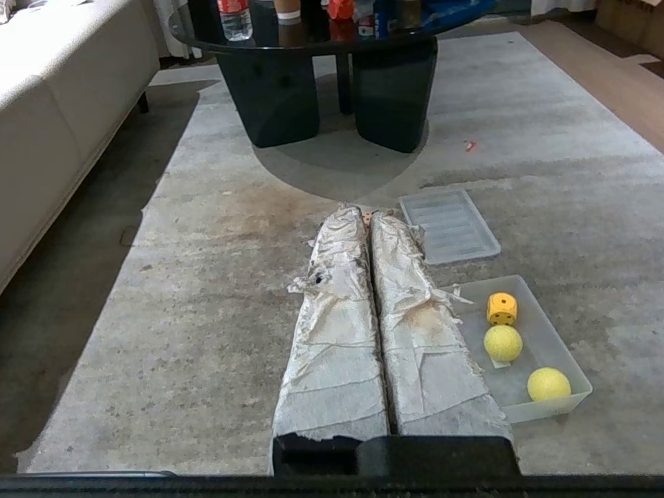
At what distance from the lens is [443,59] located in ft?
6.751

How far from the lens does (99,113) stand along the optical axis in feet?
4.301

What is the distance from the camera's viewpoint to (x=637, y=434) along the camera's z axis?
0.718m

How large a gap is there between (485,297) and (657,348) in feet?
1.055

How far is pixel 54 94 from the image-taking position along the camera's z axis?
1.085 m

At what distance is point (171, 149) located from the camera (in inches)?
62.60

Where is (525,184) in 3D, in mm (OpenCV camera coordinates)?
(547, -184, 1264)

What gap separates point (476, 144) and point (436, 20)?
51.8 cm

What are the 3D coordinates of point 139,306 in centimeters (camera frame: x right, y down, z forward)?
(-45.5, 13.6, 101.9)

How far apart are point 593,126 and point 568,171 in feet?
1.062

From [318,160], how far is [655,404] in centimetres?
108.2

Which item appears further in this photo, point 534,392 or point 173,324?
point 173,324

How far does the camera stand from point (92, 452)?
30.17 inches

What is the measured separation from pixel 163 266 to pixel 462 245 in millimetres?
752

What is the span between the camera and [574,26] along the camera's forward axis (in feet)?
7.522

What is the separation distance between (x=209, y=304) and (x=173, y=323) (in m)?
0.089

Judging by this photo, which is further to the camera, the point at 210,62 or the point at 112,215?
the point at 210,62

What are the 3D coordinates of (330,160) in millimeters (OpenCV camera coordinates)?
(-12, -290, 1449)

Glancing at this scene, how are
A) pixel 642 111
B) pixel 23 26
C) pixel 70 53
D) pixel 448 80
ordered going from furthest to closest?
pixel 448 80, pixel 642 111, pixel 23 26, pixel 70 53

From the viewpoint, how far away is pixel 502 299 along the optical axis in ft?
2.872

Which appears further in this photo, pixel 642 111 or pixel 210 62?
pixel 210 62

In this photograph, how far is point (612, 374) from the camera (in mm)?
802

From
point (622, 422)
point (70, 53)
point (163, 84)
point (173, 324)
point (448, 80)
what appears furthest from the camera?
point (163, 84)
